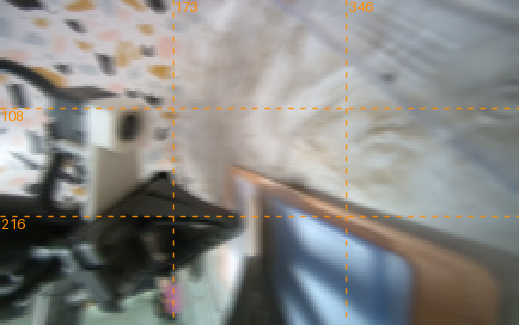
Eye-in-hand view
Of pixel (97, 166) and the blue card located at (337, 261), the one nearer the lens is the blue card located at (337, 261).
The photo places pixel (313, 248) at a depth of 3 inches.
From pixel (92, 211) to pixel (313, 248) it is 6 inches.
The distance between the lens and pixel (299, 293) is 4 inches.
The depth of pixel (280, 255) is 4 inches.
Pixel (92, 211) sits 5 inches from the camera.
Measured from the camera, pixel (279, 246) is 4 inches away.
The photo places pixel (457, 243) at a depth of 2 inches.
